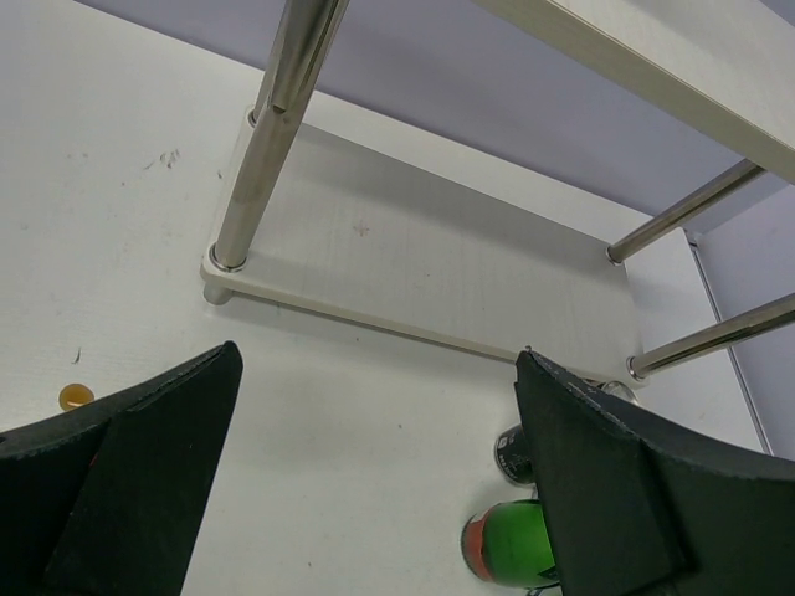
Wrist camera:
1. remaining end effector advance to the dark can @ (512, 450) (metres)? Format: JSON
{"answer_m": 0.111}
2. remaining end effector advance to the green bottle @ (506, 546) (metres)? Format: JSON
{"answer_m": 0.015}
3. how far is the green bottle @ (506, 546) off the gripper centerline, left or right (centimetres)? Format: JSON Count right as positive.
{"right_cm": 9.5}
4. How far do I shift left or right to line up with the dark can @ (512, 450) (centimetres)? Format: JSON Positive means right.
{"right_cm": 11.9}
